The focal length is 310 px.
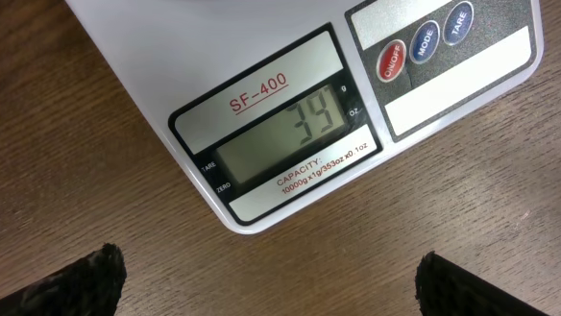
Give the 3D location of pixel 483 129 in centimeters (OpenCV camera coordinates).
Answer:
(9.9, -1.4, 15.2)

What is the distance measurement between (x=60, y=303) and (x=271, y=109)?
0.083m

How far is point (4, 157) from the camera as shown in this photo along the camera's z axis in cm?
12.8

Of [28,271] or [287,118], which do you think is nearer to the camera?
[287,118]

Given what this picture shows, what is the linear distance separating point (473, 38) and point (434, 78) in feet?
0.066

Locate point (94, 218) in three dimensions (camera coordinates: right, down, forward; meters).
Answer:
(-0.084, 0.027, 0.139)

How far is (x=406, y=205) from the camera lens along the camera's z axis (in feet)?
0.517

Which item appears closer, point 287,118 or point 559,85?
point 287,118

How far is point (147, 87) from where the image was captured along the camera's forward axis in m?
0.106

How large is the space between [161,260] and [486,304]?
13.1 cm

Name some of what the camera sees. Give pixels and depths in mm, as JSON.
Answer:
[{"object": "display", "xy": [276, 133], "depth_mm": 120}]

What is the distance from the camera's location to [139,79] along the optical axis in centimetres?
10.5

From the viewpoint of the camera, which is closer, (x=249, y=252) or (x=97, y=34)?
(x=97, y=34)

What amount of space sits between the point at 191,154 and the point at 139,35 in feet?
0.144

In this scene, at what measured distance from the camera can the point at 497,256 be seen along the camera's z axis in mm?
173

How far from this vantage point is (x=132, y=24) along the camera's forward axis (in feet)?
0.329

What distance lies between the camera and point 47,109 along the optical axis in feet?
0.411

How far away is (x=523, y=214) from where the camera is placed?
0.168 m
